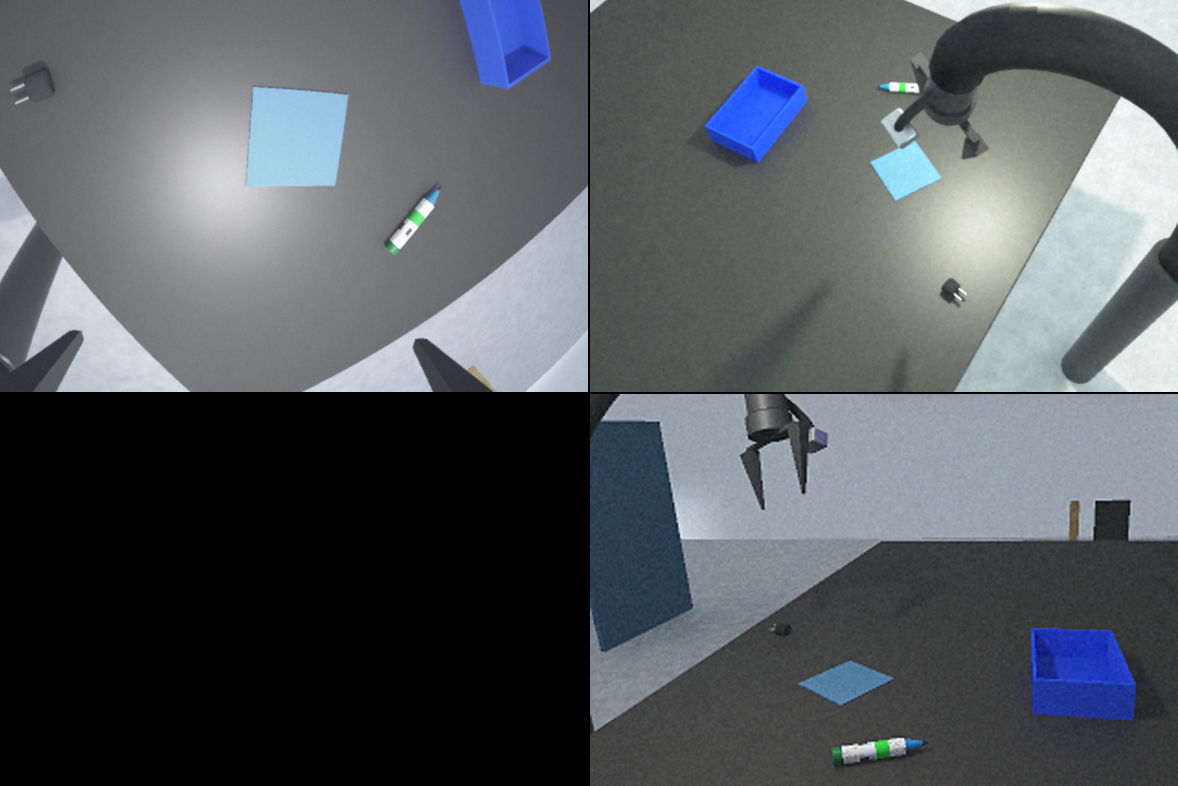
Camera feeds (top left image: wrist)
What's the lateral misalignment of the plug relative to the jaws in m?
left: 0.19
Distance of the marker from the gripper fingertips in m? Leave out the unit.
0.38
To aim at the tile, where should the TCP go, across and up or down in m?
right: 0.04, up: 0.03
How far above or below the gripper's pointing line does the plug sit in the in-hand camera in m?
up: 0.09
